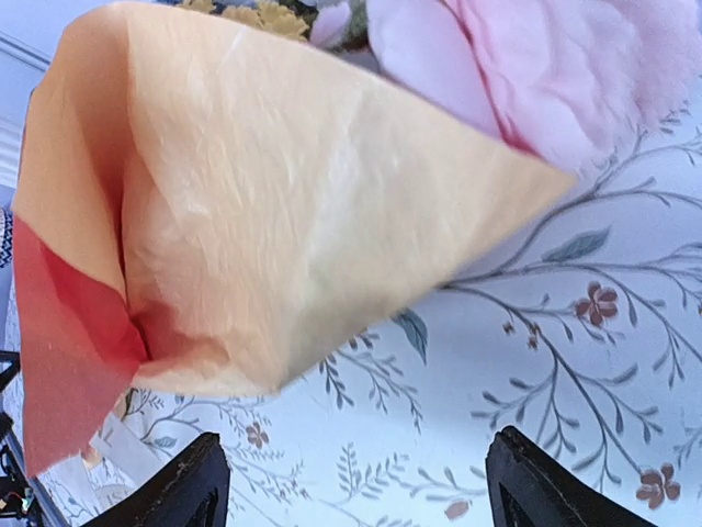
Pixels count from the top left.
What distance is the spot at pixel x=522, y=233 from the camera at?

Somewhere near 13.2 centimeters.

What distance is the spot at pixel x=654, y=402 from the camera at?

Somewhere near 9.6 centimeters.

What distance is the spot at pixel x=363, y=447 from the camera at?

Somewhere near 14.4 centimeters.

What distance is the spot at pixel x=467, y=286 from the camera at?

Somewhere near 13.8 centimeters.

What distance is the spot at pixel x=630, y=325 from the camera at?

Somewhere near 10.6 centimeters.

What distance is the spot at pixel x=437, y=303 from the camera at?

Somewhere near 14.2 centimeters.

